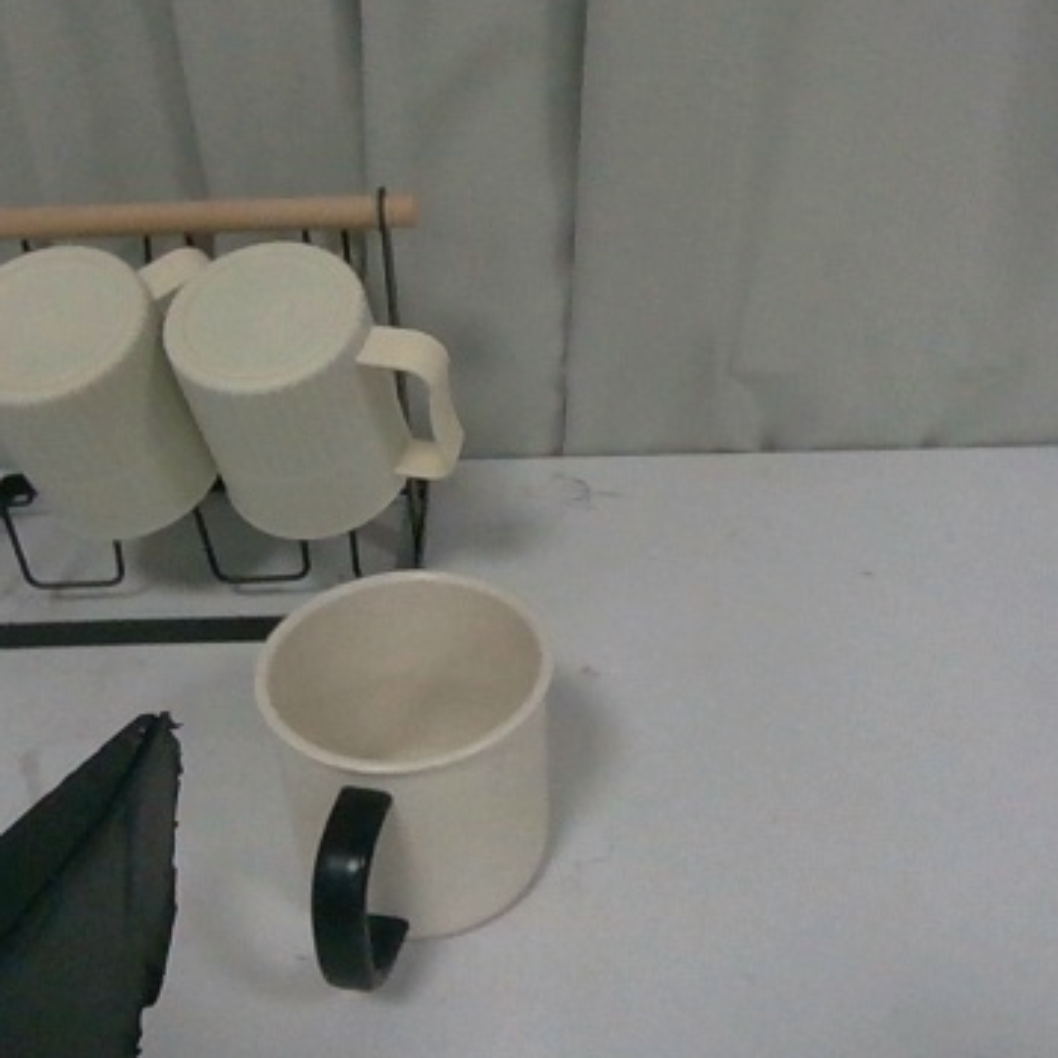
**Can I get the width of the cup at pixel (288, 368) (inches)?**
~3.5 inches.

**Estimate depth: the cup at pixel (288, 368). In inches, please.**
~16.4 inches.

